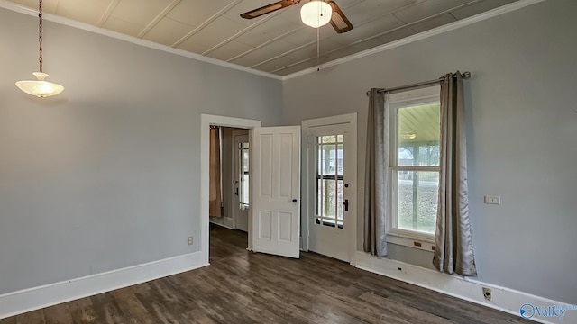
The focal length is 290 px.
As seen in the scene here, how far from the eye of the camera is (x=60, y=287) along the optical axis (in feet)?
10.4

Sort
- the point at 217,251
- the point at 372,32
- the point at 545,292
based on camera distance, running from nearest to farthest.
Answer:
the point at 545,292 → the point at 372,32 → the point at 217,251

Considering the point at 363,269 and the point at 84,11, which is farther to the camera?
the point at 363,269

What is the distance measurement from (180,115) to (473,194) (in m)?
3.78

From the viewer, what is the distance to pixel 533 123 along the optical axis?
2846 millimetres

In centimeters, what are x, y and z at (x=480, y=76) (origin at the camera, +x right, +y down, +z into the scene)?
(206, -92, 315)

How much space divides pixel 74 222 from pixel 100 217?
0.82 ft

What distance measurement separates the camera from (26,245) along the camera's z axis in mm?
3010

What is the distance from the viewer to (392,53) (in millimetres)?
3881

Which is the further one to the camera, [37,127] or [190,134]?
[190,134]

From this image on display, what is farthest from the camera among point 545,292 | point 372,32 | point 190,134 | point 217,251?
point 217,251

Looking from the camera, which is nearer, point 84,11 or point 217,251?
point 84,11

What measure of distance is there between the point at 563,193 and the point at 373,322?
6.93 feet

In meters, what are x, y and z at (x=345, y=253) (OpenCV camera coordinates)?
(0.87, 1.39, 4.43)

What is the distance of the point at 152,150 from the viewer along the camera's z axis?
385 centimetres

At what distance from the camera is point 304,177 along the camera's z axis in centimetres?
498

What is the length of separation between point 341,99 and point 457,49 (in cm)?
164

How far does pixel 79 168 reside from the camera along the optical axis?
10.9 feet

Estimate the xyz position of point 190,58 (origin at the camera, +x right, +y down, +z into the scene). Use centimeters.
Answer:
(-140, -148, 420)

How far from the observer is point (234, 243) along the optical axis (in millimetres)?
5492

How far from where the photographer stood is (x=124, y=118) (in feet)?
11.9

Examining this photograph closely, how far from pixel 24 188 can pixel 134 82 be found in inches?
65.1

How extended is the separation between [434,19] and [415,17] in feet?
0.76
